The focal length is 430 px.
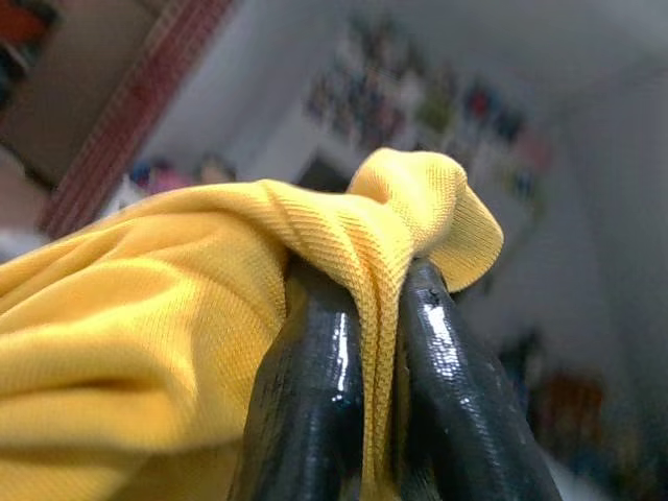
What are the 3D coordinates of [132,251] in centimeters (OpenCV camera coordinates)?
(-4.9, -0.1, 9.9)

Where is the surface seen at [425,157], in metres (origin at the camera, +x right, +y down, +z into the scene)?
(0.023, -0.026, 0.110)

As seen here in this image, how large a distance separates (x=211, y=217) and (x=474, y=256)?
0.240 feet

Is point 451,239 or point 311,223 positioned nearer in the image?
point 311,223

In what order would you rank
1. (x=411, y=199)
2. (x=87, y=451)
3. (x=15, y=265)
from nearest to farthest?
1. (x=87, y=451)
2. (x=411, y=199)
3. (x=15, y=265)

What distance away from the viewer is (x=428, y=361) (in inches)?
2.29

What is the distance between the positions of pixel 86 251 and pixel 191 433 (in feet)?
0.230

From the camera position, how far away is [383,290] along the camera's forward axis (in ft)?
0.218

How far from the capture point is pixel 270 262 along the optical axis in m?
0.086

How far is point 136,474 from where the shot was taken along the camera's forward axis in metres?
0.072

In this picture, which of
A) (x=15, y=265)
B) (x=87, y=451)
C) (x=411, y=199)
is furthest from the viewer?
(x=15, y=265)

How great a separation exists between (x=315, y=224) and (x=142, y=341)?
3.5 cm

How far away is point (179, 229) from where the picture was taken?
93 millimetres

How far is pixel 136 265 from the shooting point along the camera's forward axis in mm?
84

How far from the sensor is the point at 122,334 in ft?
0.226

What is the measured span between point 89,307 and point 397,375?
0.059 m

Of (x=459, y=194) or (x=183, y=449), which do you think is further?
(x=459, y=194)

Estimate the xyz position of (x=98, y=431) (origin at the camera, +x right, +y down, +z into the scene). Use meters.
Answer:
(-0.039, 0.028, 0.067)

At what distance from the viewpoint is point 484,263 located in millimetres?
121

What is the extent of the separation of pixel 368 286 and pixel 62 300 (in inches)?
2.40

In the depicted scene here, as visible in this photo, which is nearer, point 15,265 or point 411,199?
point 411,199

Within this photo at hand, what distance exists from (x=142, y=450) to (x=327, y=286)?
4.1 cm

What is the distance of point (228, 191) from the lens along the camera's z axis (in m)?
0.089
